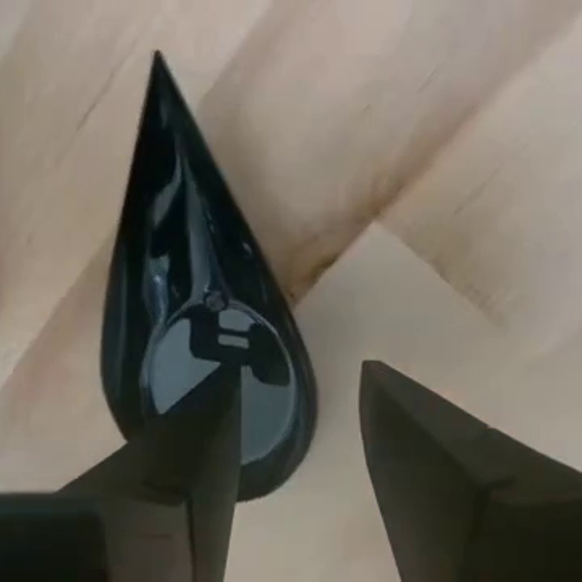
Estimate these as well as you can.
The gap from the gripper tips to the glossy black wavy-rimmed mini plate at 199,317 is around 27 mm.
